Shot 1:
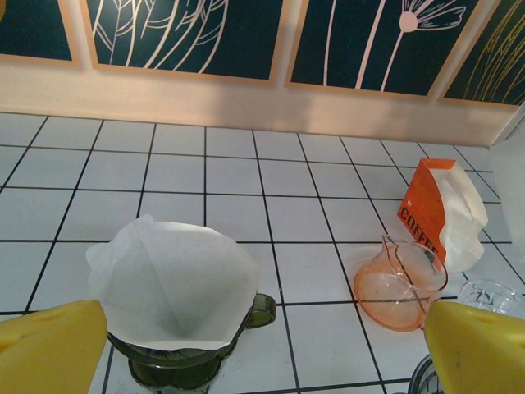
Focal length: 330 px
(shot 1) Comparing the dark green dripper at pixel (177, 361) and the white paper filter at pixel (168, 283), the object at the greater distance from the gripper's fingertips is the white paper filter.
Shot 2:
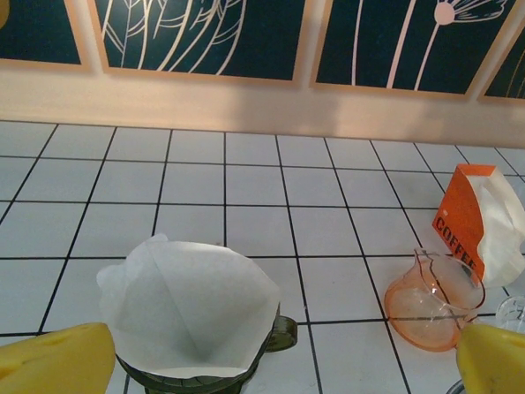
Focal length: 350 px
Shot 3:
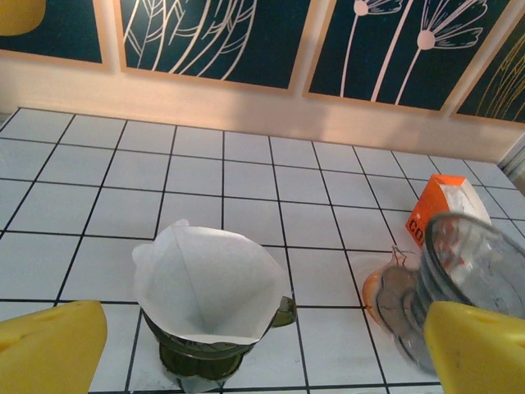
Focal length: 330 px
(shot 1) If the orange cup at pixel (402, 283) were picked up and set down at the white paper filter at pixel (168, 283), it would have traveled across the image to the left.
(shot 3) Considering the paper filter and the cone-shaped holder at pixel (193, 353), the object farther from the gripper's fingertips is the paper filter.
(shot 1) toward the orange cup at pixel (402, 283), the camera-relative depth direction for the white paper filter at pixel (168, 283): farther
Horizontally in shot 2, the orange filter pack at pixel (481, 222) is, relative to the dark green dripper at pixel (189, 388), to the right.
